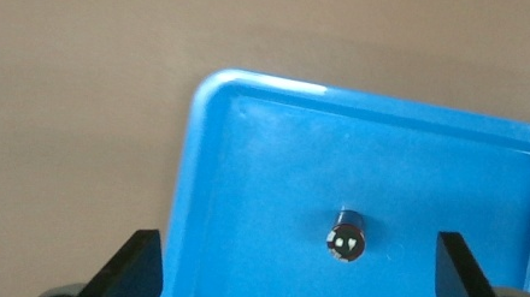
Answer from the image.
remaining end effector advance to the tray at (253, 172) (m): 0.26
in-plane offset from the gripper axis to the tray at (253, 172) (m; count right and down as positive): [-0.06, 0.04]
